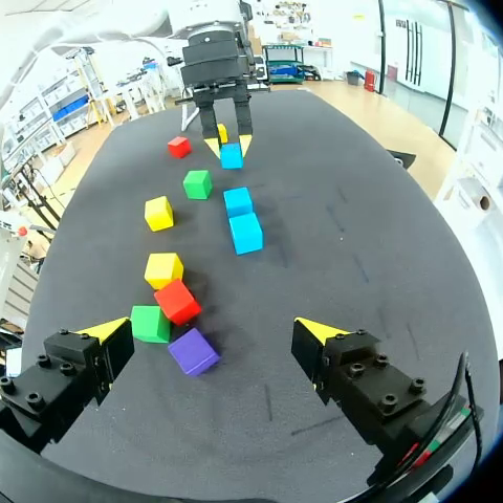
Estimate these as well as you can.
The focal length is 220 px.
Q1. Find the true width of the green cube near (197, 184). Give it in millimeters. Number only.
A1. 38

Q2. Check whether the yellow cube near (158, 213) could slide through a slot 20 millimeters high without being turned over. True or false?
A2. False

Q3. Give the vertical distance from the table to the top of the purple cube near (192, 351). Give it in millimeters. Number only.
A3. 31

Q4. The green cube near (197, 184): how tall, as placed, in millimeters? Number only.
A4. 29

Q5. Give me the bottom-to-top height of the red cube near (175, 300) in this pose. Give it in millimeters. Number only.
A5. 30

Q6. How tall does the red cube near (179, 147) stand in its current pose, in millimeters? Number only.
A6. 29

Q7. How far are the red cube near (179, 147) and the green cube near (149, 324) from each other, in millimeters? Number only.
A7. 322

